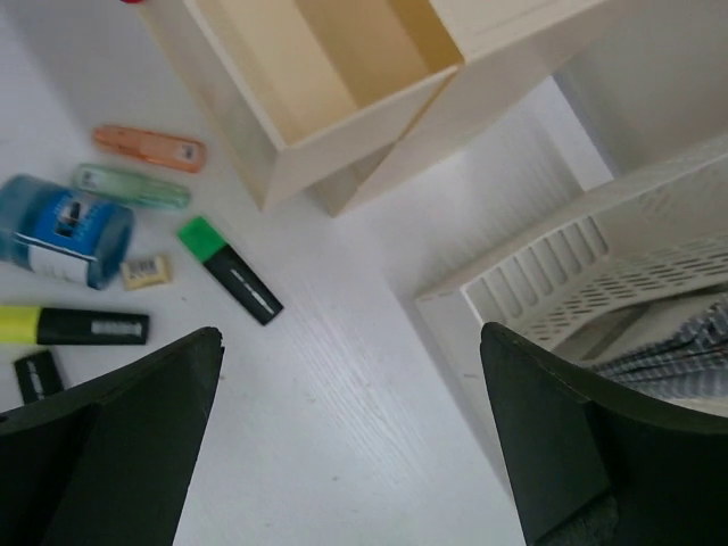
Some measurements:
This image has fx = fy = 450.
Would the NumPy slice img[:, img.shape[1] // 2:] include the orange case seen at (175, 152)? -> No
Would turning the camera left swing it toward or away from the orange case seen at (175, 152)? -> Toward
